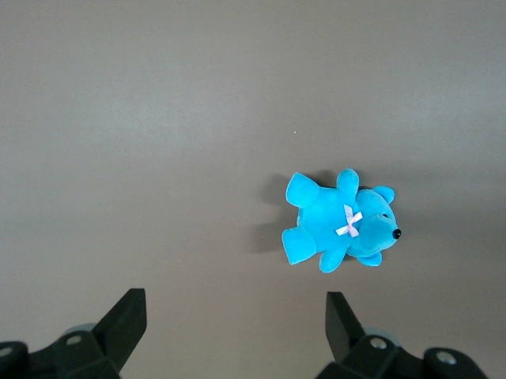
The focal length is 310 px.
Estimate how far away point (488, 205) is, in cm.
53.3
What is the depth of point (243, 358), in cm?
60.9
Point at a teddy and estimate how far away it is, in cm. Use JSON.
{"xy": [343, 220], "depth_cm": 51.2}
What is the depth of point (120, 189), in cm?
55.7
